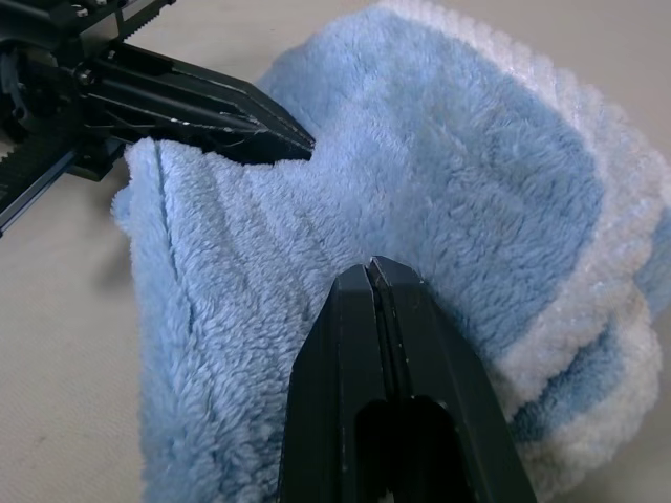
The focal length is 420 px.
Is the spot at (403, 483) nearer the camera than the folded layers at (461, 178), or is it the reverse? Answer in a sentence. In this photo, of the spot at (403, 483) and the folded layers at (461, 178), the one closer to the camera is the spot at (403, 483).
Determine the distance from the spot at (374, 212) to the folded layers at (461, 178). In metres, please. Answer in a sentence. The straight-line distance between the spot at (374, 212) and the folded layers at (461, 178) is 0.023m.
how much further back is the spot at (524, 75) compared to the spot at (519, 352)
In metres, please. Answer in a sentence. The distance from the camera to the spot at (524, 75) exceeds that to the spot at (519, 352) by 0.022m.
